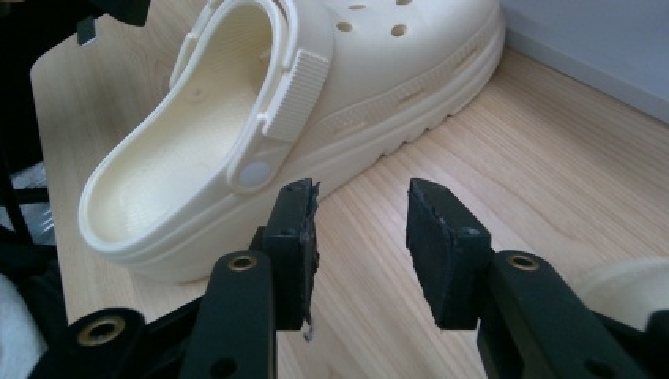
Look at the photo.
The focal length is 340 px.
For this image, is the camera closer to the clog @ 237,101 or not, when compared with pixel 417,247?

No

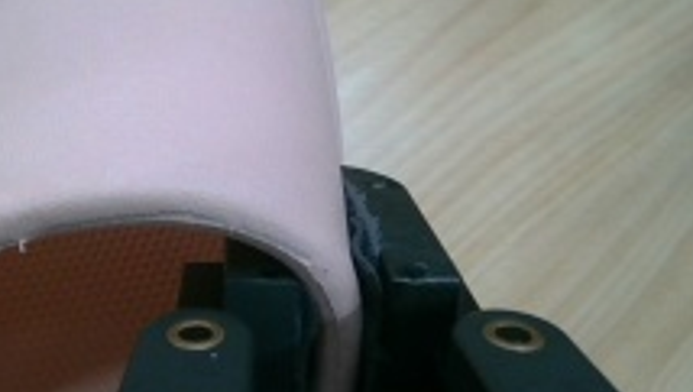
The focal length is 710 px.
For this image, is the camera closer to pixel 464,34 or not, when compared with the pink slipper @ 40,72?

No

